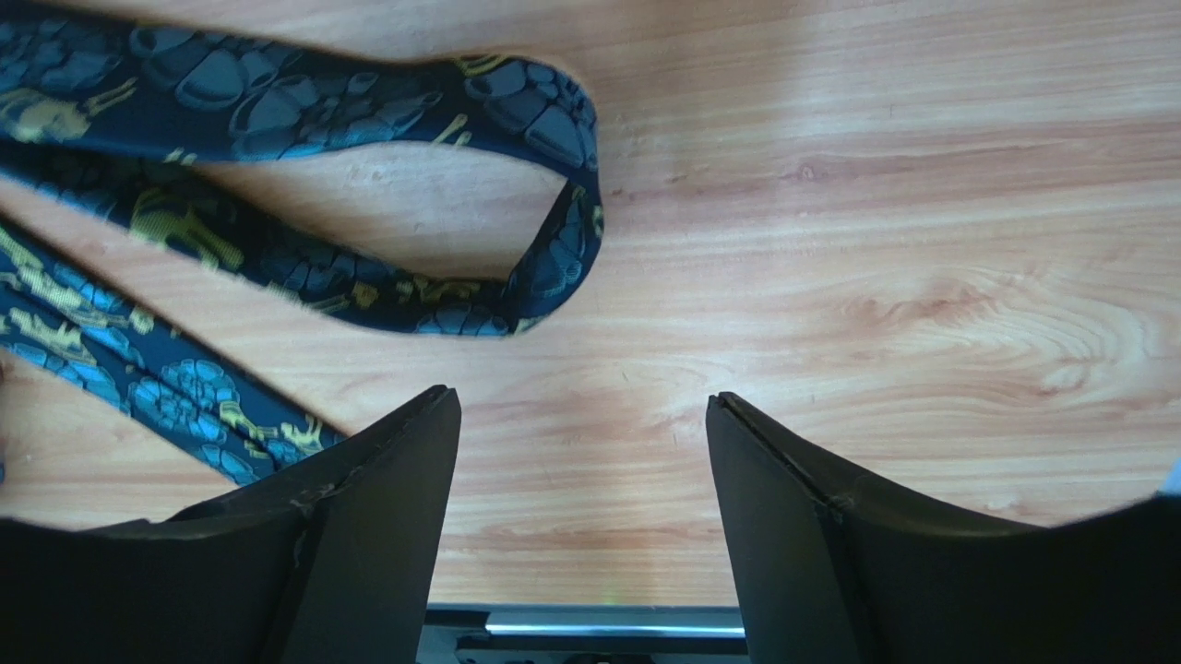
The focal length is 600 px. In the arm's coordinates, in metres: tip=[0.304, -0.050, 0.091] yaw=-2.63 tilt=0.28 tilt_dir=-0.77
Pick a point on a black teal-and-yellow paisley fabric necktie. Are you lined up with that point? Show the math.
Black teal-and-yellow paisley fabric necktie: at (137, 100)
Going straight down, the gripper lands at: (600, 260)
Gap right in the image ≈ -0.127 m
Gap up in the image ≈ 0.061 m
Image right, in the arm's axes = (cos(yaw), sin(yaw)) = (cos(-2.63), sin(-2.63)) = (-0.872, -0.490)
Image up, in the arm's axes = (-sin(yaw), cos(yaw)) = (0.490, -0.872)
Move = gap right * image right + gap up * image up = -0.127 * (-0.872, -0.490) + 0.061 * (0.490, -0.872) = (0.141, 0.009) m
Target = tip + move = (0.304, -0.050) + (0.141, 0.009) = (0.445, -0.041) m
Length of the move = sqrt(0.141^2 + 0.009^2) = 0.141 m
Lined up (within 0.02 m)? 0.141 >= 0.02, so no
